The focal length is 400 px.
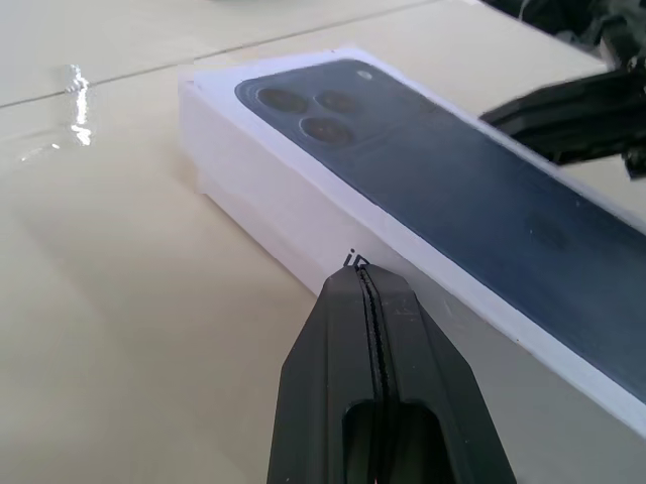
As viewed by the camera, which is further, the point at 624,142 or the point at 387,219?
the point at 624,142

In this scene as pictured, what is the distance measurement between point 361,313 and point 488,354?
0.122ft

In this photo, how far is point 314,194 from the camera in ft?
0.351

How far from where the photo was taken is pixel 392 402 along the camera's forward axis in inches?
2.30

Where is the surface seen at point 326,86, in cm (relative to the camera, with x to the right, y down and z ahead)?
(0.1, -5.9, 14.8)

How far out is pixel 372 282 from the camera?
8.8 cm

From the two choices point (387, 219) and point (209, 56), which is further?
point (209, 56)

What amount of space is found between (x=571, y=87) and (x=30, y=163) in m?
0.207

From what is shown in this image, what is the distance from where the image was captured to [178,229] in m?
0.147

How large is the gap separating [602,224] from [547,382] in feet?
0.236

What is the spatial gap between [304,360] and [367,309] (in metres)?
0.016

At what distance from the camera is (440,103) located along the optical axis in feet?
0.536

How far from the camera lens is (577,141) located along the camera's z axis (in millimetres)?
150

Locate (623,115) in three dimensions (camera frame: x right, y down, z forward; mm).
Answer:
(107, -46, 140)

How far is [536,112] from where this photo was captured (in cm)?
15.2

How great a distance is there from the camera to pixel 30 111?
17.1cm

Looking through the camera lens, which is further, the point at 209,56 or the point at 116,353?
the point at 209,56

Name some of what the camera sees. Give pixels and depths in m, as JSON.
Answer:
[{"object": "white box", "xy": [237, 213], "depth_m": 0.149}]
